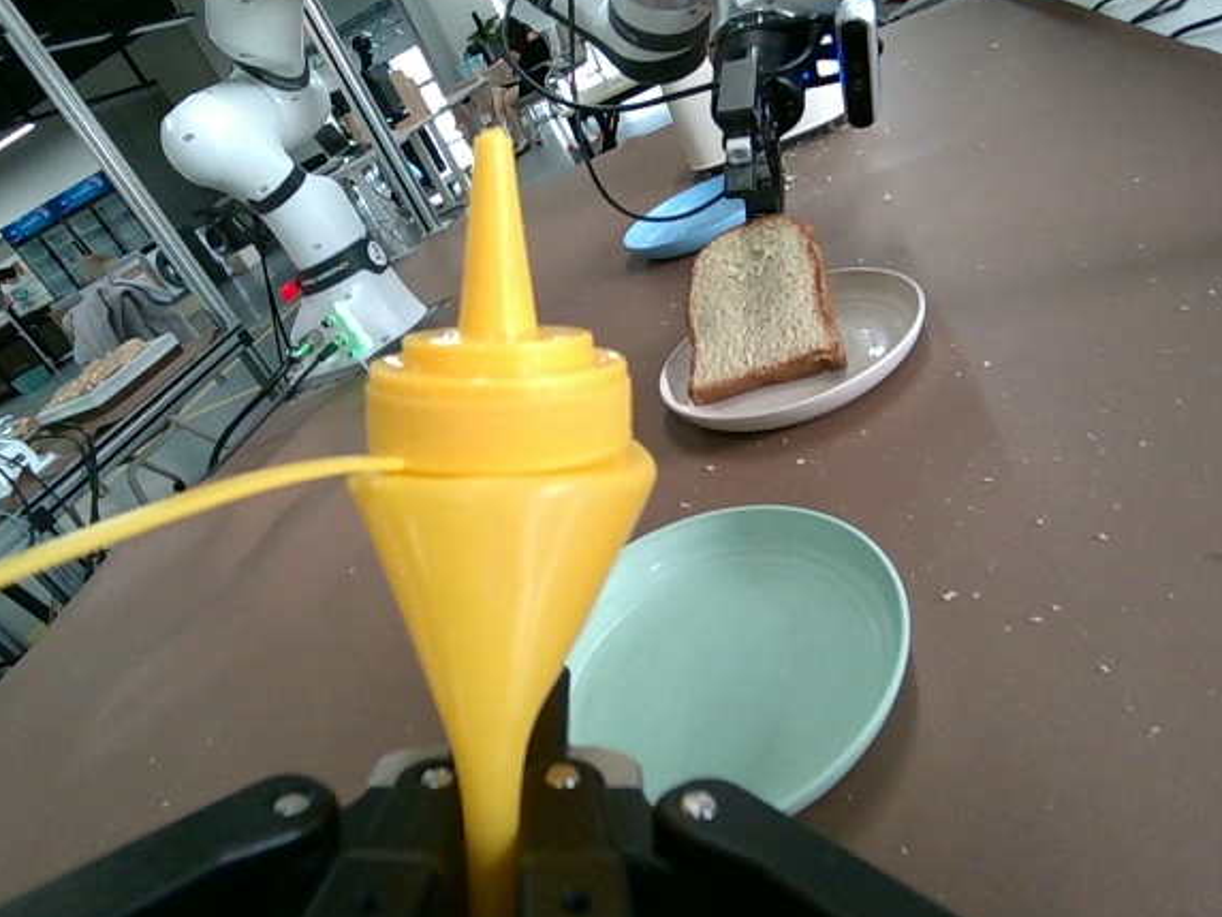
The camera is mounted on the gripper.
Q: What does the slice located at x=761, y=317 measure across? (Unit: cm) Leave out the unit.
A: 10.5
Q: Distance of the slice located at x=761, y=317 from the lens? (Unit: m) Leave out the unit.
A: 0.604
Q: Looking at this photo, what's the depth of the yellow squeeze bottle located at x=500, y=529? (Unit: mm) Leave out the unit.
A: 107
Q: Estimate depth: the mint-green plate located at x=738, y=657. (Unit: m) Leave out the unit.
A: 0.398
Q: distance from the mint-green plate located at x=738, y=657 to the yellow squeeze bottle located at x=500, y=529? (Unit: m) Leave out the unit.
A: 0.320
